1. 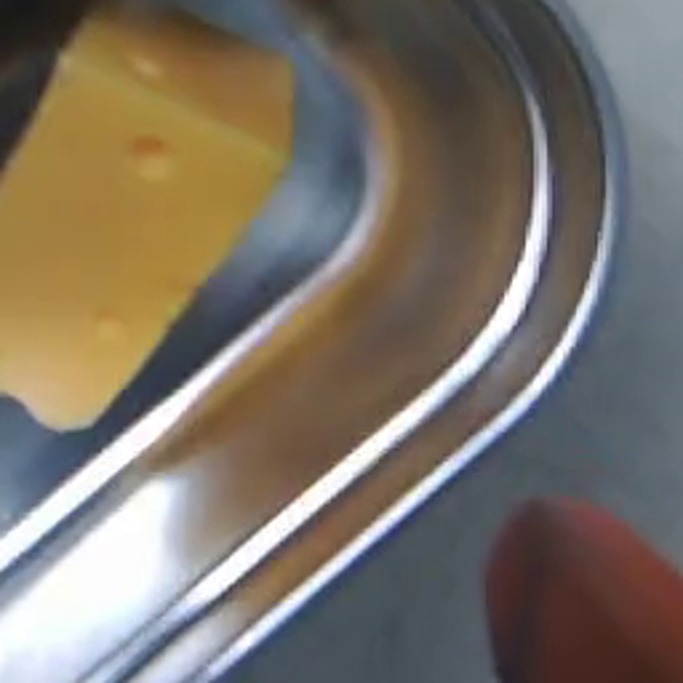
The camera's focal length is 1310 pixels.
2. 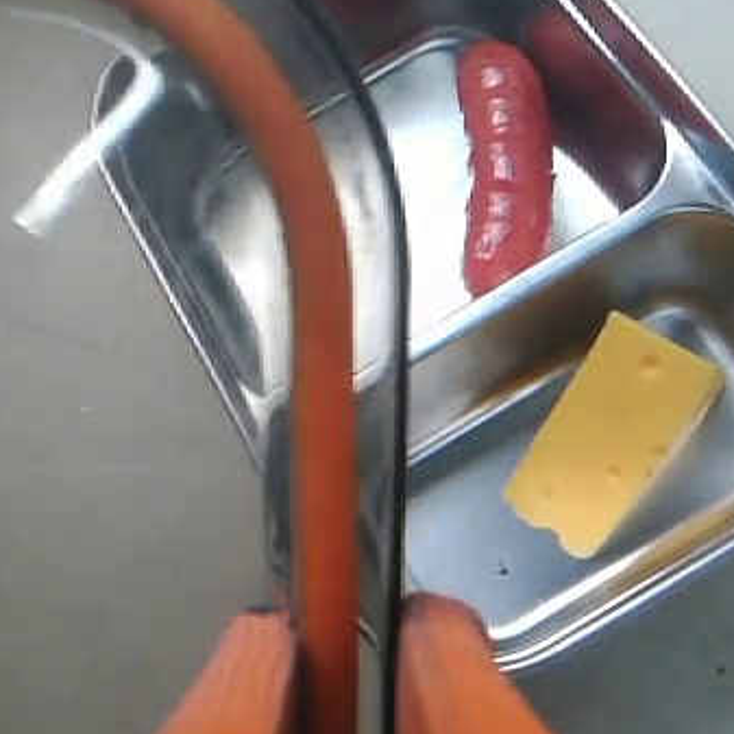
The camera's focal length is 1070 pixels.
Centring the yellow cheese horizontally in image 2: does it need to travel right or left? Left.
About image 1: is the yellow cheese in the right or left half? Left.
